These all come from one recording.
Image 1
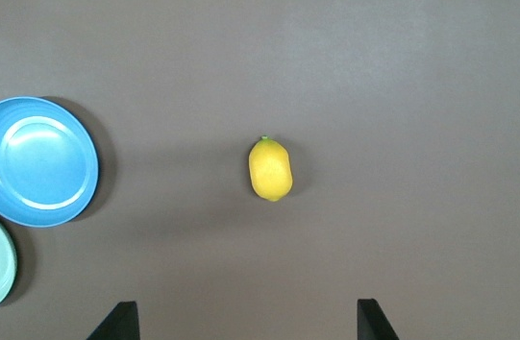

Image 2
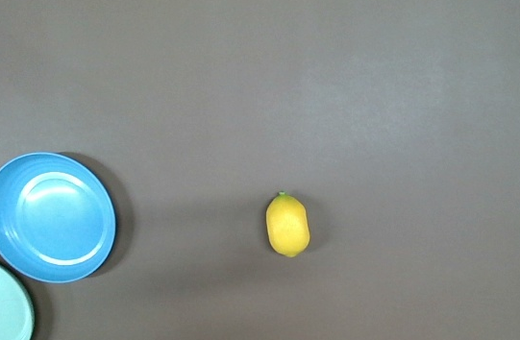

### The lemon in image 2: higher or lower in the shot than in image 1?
lower

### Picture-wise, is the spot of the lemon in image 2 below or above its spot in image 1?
below

